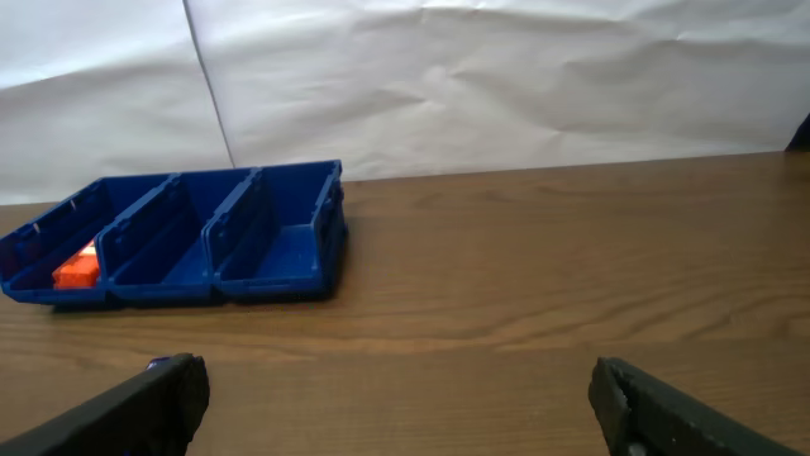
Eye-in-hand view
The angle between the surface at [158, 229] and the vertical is 3°.
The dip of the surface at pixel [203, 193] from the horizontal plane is 86°.
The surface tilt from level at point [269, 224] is 87°.
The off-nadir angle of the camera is 60°.
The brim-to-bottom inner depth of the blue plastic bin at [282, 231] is 8 cm.
